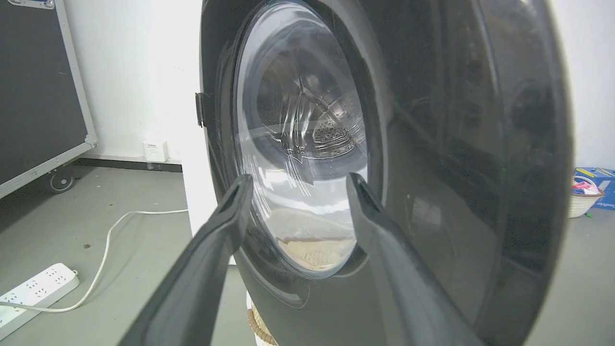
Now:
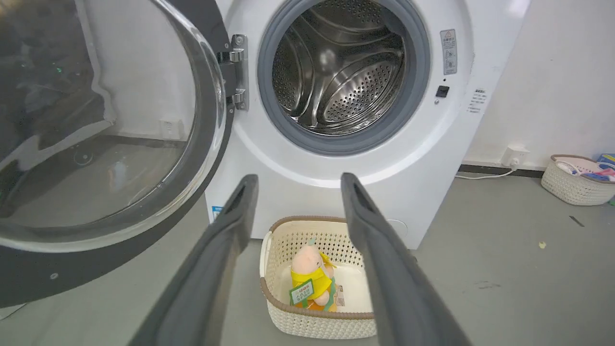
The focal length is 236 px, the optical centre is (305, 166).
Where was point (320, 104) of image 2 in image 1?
[306, 126]
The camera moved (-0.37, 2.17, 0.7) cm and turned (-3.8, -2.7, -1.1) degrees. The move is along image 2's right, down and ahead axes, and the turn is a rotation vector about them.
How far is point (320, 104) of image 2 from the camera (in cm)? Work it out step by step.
Same point in image 1: (306, 126)
Lens distortion: small
With the camera's turn undone = (306, 126) rotated by (3.8, 2.7, 1.1) degrees = (318, 110)
Disparity in y = 110 - 104 = 6 px, too small to triangulate
Estimated depth ≈ 86.1 cm
